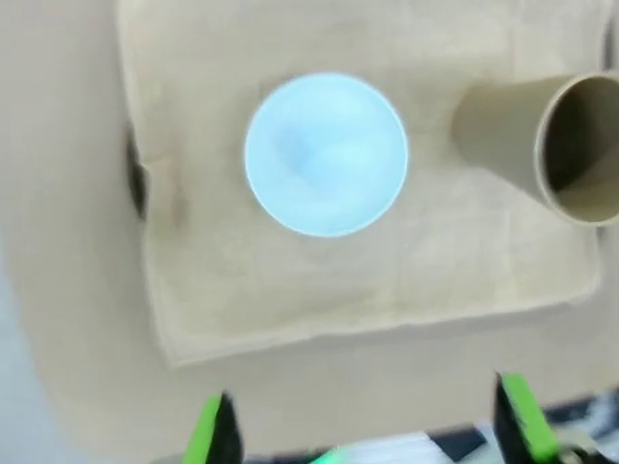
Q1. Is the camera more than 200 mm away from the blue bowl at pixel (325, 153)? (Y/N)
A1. Y

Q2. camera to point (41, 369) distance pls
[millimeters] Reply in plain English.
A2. 439 mm, roughly.

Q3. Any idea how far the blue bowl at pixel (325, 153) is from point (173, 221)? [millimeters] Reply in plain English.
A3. The distance is about 137 mm.

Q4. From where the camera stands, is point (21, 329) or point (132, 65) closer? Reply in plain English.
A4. Pretty sure it's point (132, 65).

